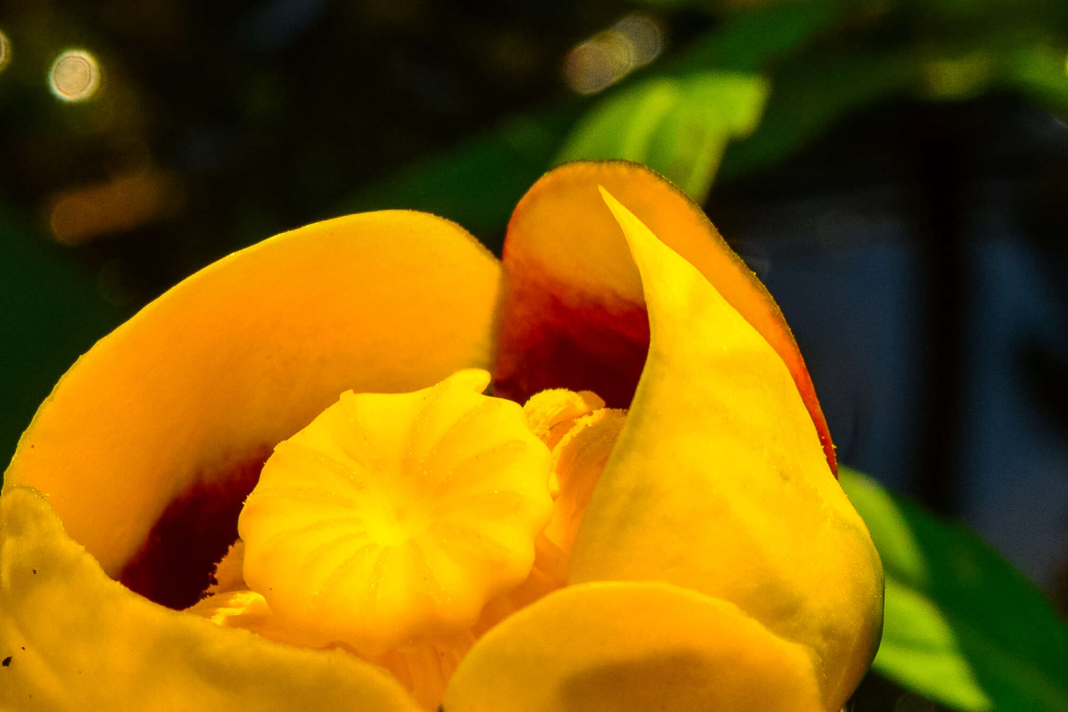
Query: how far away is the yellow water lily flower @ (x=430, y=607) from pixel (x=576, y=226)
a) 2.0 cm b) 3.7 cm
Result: a)
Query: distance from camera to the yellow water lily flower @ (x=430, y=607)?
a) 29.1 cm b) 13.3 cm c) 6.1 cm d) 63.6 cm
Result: b)
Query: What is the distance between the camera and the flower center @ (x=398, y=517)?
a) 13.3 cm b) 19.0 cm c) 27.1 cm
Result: a)
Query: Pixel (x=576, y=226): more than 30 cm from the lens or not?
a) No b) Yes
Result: a)
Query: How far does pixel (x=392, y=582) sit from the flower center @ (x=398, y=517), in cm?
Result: 0.3 cm.
